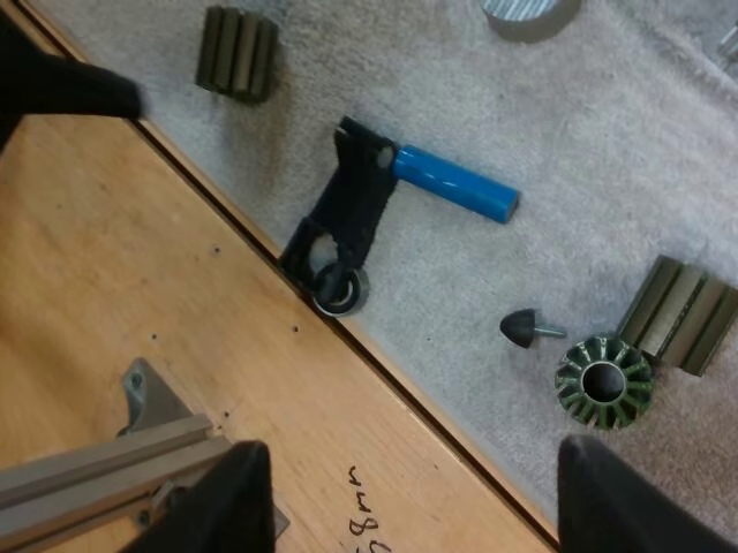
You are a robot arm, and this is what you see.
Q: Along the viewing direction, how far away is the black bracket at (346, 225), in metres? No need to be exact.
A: 0.38 m
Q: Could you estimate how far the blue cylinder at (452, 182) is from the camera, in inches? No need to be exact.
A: 14 in
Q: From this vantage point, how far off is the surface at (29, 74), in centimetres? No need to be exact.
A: 19 cm
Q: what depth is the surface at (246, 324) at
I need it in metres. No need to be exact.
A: 0.41 m
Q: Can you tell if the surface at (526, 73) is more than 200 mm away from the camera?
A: yep
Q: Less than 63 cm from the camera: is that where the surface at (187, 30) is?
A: yep
